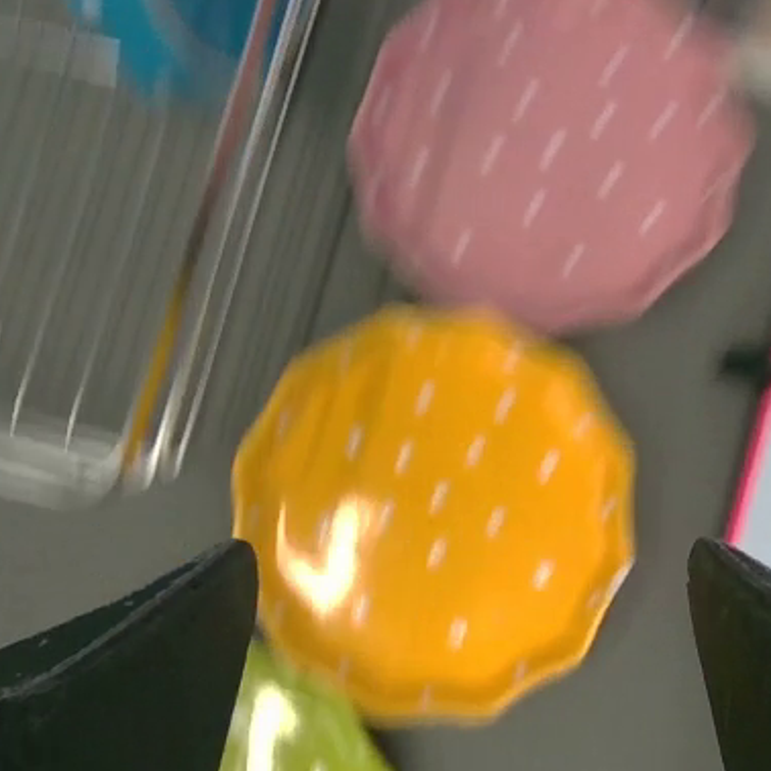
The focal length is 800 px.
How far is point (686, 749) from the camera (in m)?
0.392
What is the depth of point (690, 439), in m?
0.407
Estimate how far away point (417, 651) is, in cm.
39.2
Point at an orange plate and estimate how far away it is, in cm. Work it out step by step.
Pixel: (435, 464)
Endpoints: (433, 311), (433, 718)
Apparent span = 718 − 311 = 407 px
Actual span ≈ 20.0 cm
Distance from the camera = focal length × actual span / apparent span = 800 × 20.0 / 407 = 39.3 cm
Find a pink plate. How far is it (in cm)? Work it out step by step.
Pixel: (553, 133)
Endpoints: (370, 87), (736, 187)
Apparent span = √((736 − 370)² + (187 − 87)²) = 379 px
Actual span ≈ 19.7 cm
Distance from the camera = focal length × actual span / apparent span = 800 × 19.7 / 379 = 41.6 cm
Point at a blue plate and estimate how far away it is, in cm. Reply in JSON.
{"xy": [176, 11], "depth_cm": 30.1}
